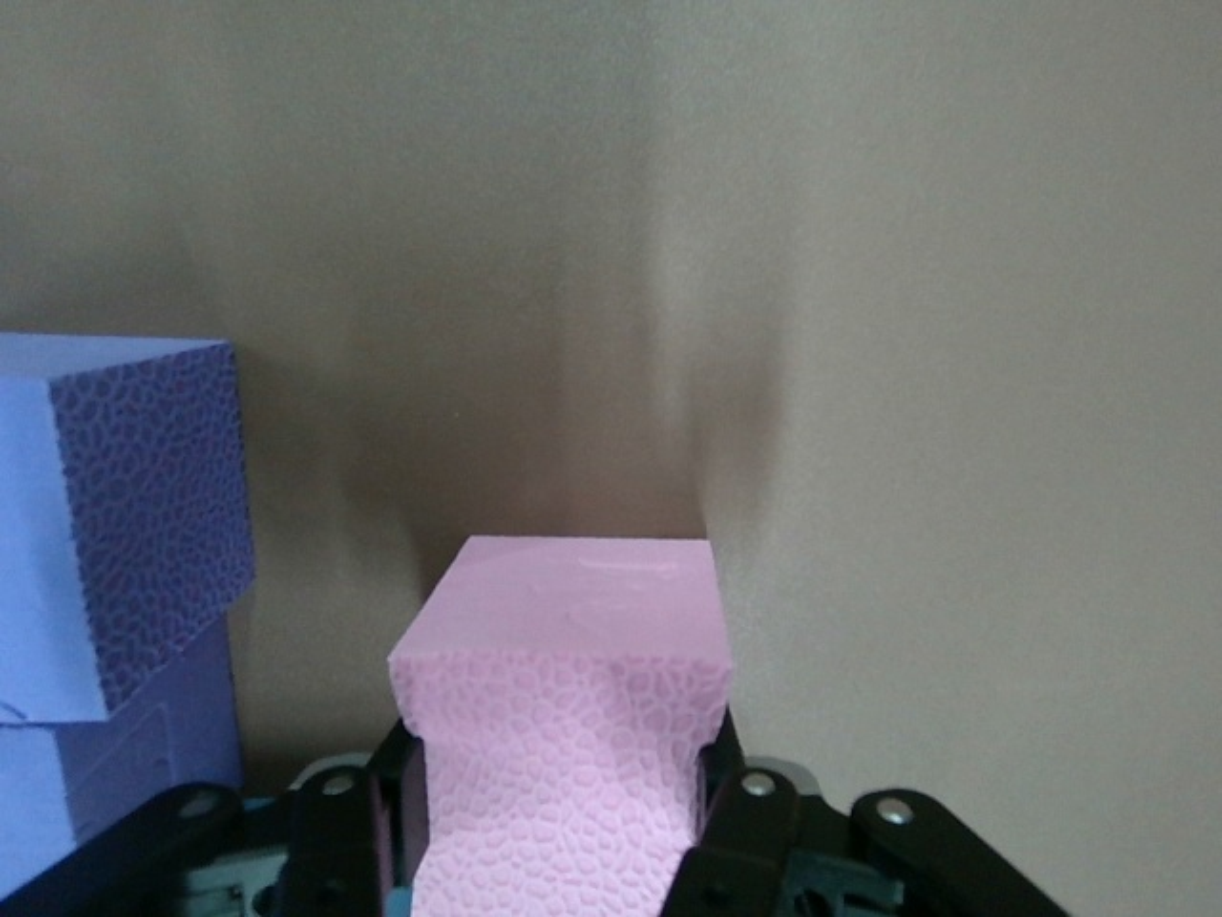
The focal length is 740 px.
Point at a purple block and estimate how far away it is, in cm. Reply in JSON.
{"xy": [125, 524], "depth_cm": 13.0}
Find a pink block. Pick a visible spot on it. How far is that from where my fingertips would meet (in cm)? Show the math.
Where the fingertips would meet: pixel (570, 746), depth ≈ 16.4 cm
Pink block: pixel (562, 667), depth ≈ 12.4 cm
Forward = object depth − fingertip depth = 12.4 − 16.4 = -4.0 cm
Right of the fingertips ≈ 0.1 cm
Down from the fingertips ≈ -2.9 cm
Total distance = √(forward² + right² + down²) = √((-4.0)² + 0.1² + (-2.9)²) = 4.9 cm
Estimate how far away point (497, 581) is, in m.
0.152
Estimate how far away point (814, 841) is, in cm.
10.9
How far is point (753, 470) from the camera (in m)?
0.179
